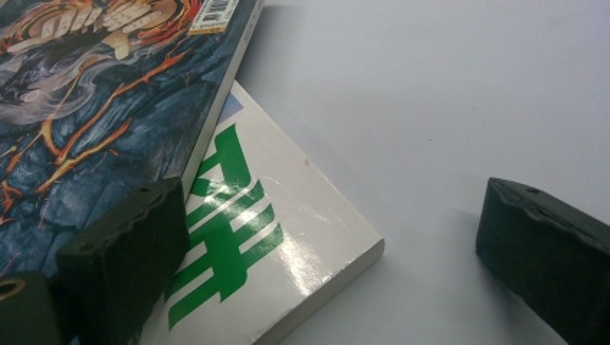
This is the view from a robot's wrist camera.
Check the photo: how much farther is the spot at pixel column 396, row 35 than the spot at pixel column 443, row 190 in inches? Round it.
2
Check the photo: how much farther is the spot at pixel column 278, row 29 than the spot at pixel column 15, row 166 in inches? Round it.
2
Based on this photo, what's the distance between the spot at pixel column 278, row 29 and the spot at pixel column 308, row 134 in inches? Round it.
3
What's the depth of the spot at pixel column 308, row 134 in this frame in inches? Round it.
5
In this picture, how far from the camera is the spot at pixel column 544, row 155 in inches? Round it.
4
Estimate how far from the lens the spot at pixel column 157, row 84 is. (in inches) Round it.
5
Say how far the spot at pixel column 15, row 166 is from the spot at pixel column 443, row 190. (in inches) Round it.
6
